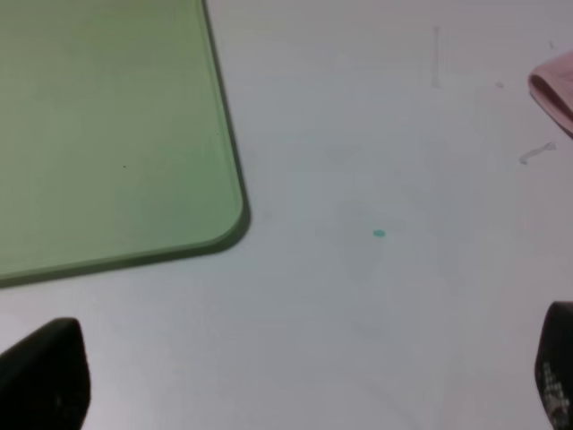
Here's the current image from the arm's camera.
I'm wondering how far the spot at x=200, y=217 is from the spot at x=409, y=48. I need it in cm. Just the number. 26.7
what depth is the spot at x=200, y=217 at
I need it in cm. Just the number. 41.1
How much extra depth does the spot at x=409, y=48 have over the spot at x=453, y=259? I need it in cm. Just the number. 11.8
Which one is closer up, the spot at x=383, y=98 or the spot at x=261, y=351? spot at x=261, y=351
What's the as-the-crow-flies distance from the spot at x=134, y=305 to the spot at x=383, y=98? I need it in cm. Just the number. 27.7
